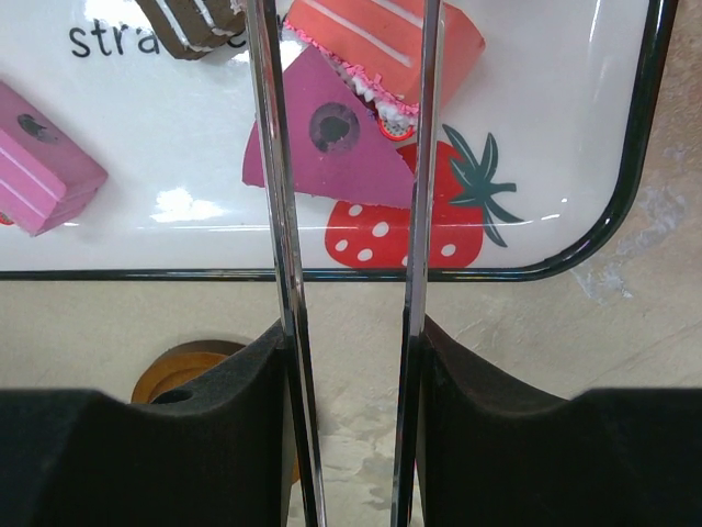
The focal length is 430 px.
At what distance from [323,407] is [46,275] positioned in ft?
0.520

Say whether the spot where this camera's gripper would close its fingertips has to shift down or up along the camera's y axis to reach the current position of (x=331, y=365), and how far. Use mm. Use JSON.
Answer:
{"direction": "down", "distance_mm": 37}

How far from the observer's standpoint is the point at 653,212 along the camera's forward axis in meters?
0.188

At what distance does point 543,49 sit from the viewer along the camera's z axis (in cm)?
16.5

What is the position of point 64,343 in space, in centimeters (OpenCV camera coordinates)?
(-17.1, 4.3, 24.8)

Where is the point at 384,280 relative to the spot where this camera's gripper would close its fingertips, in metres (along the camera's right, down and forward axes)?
(0.013, -0.011, 0.045)

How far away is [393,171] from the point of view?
15.6 cm

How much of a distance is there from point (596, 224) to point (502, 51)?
80 millimetres

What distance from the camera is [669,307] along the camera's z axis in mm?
205

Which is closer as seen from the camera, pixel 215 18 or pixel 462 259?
pixel 215 18

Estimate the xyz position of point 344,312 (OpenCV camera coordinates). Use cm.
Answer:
(-0.7, 2.2, 22.3)

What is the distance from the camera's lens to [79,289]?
23.2 cm

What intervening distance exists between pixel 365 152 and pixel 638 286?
0.487 ft

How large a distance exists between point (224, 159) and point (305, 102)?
6.7 centimetres

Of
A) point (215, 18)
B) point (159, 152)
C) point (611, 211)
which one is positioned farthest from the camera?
point (159, 152)

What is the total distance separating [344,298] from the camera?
219 mm

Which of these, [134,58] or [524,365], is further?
[524,365]

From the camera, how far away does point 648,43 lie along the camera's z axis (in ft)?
0.493

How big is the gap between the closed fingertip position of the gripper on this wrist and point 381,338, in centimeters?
8.1

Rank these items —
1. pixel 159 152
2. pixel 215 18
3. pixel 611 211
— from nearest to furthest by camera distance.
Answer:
pixel 215 18
pixel 611 211
pixel 159 152

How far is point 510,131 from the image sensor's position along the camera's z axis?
17.7 centimetres

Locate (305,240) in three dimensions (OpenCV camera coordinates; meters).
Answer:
(-0.025, -0.013, 0.201)

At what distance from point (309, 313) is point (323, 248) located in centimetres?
4.2

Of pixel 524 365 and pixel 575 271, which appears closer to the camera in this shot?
pixel 575 271

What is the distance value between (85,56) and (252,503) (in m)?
0.195

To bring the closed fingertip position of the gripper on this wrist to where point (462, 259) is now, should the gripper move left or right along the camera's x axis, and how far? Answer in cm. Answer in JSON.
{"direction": "right", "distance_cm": 4.7}

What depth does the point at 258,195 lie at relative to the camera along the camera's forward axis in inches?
7.83
